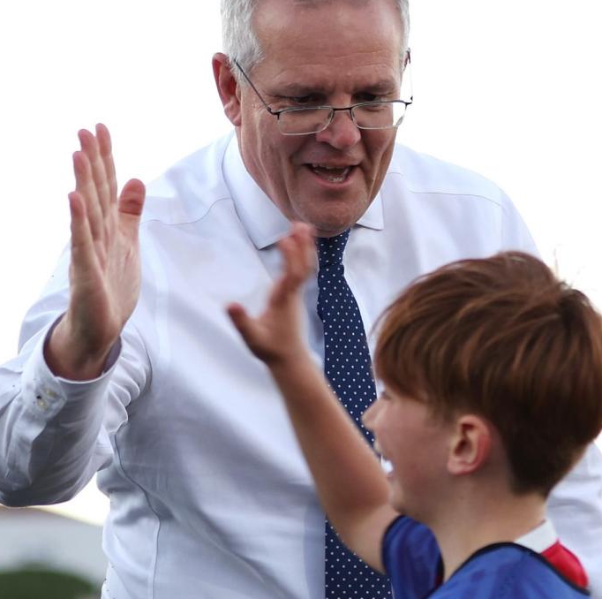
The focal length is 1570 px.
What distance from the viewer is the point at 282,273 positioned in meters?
2.13

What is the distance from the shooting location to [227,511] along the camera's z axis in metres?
2.80

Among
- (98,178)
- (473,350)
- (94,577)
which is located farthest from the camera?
(94,577)

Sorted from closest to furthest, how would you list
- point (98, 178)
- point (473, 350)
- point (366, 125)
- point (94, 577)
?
point (473, 350)
point (98, 178)
point (366, 125)
point (94, 577)

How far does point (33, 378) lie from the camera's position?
2503 mm

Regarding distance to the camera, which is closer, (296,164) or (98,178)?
(98,178)

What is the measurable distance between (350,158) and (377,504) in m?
0.77

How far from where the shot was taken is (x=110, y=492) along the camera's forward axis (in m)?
3.01

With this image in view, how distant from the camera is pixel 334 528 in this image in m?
2.48

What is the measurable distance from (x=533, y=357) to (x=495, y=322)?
0.23 ft

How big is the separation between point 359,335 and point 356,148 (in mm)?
345

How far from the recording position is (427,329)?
2134 mm

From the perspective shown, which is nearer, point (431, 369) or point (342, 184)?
point (431, 369)

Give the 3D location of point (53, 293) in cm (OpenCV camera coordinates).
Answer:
(-44, -1, 283)

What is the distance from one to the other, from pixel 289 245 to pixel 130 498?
3.28 ft

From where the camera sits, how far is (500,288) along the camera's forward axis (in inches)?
85.3

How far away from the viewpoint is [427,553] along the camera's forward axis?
7.47 feet

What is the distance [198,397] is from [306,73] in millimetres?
637

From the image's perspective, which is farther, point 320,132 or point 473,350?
point 320,132

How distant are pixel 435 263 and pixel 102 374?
87cm

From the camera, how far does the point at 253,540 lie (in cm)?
279

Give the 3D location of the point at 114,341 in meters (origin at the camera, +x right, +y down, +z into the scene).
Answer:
(-0.29, 0.07, 2.45)

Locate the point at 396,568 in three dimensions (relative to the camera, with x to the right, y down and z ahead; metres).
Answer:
(0.14, 0.39, 2.29)
